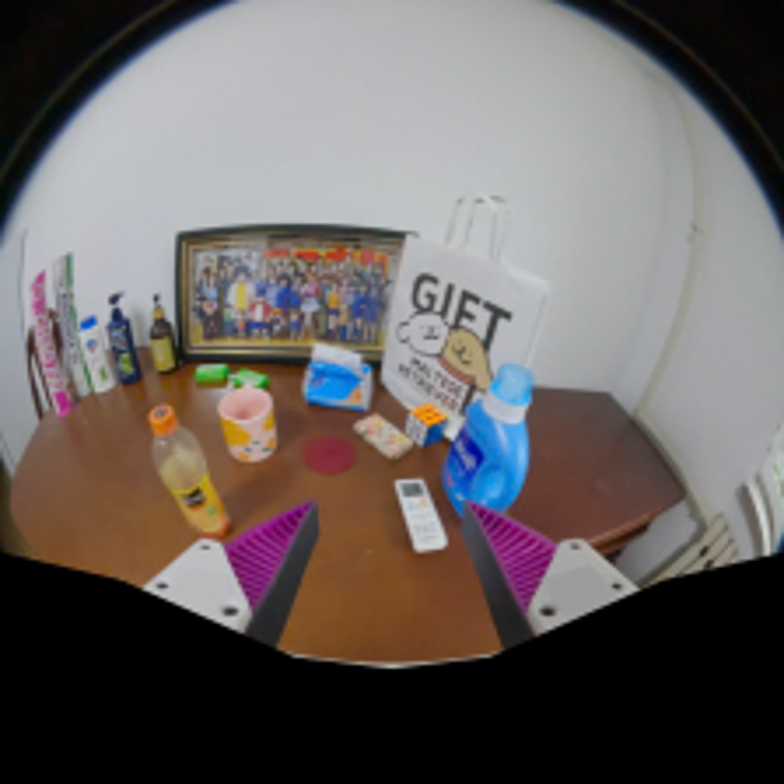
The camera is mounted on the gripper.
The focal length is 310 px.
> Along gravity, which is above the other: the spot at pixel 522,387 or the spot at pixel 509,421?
The spot at pixel 522,387
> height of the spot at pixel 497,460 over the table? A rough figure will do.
Approximately 150 mm
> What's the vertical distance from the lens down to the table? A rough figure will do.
Approximately 409 mm
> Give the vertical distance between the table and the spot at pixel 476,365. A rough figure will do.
Approximately 184 mm
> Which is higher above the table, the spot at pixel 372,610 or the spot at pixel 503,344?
The spot at pixel 503,344
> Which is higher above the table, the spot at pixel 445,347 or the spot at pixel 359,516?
The spot at pixel 445,347
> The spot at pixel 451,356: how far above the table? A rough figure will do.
Approximately 175 mm
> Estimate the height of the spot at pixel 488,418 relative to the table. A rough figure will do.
Approximately 189 mm
